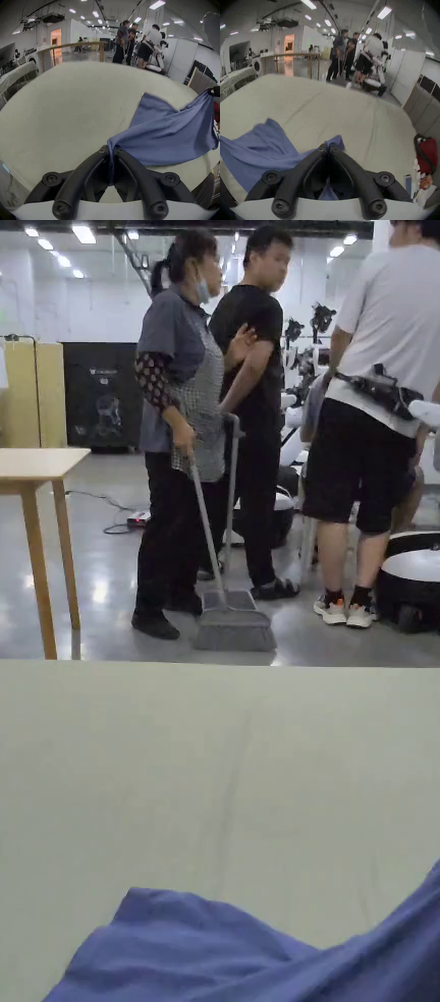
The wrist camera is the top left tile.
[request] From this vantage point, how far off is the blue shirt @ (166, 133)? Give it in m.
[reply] 0.212
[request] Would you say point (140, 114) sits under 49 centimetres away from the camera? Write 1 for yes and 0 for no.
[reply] 1
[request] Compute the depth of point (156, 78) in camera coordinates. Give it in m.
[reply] 0.731
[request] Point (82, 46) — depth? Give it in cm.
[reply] 443.6
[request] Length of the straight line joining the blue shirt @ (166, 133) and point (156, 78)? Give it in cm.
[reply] 72.9
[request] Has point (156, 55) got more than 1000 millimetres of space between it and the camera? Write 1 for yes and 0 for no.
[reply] 1
